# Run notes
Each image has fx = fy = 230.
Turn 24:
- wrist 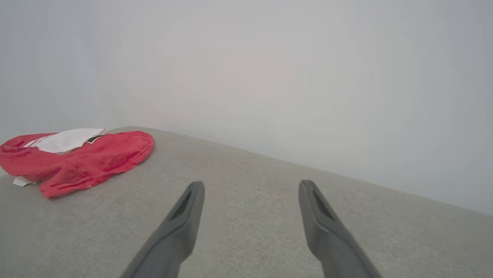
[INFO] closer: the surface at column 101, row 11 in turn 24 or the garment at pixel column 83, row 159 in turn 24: The garment at pixel column 83, row 159 in turn 24
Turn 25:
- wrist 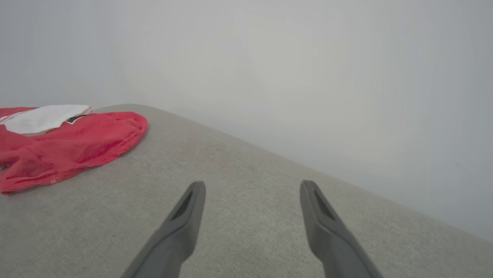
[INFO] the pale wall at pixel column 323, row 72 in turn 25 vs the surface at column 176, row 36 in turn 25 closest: The pale wall at pixel column 323, row 72 in turn 25
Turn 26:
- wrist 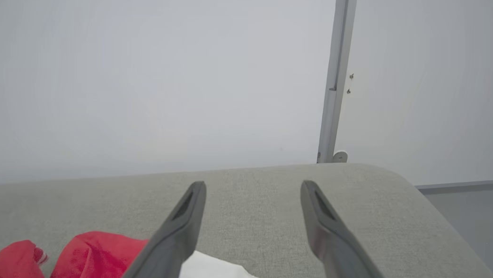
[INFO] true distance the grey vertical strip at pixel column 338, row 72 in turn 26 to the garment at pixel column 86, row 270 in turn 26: 24.1 inches
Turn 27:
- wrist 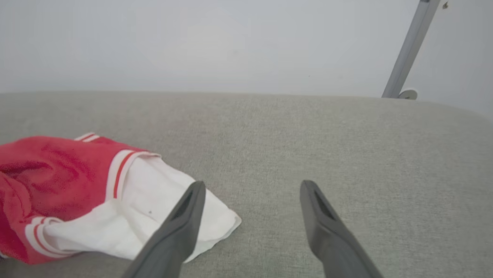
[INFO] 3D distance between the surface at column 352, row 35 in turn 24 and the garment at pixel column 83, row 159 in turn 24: 22.1 inches
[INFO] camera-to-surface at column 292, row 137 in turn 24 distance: 24.7 inches
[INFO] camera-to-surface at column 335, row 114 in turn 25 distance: 18.2 inches
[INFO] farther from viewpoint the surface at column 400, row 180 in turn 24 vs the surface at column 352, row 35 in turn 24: The surface at column 400, row 180 in turn 24
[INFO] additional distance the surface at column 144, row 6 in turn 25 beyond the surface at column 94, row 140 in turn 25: 10.0 inches
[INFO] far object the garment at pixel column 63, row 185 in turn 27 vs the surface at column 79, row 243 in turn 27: The garment at pixel column 63, row 185 in turn 27
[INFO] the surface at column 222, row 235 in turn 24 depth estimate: 12.0 inches
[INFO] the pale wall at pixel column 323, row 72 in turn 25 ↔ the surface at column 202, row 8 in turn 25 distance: 11.9 inches
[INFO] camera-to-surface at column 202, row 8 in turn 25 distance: 20.7 inches
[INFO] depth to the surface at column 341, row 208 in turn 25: 12.0 inches
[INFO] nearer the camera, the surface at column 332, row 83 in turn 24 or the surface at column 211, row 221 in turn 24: The surface at column 211, row 221 in turn 24
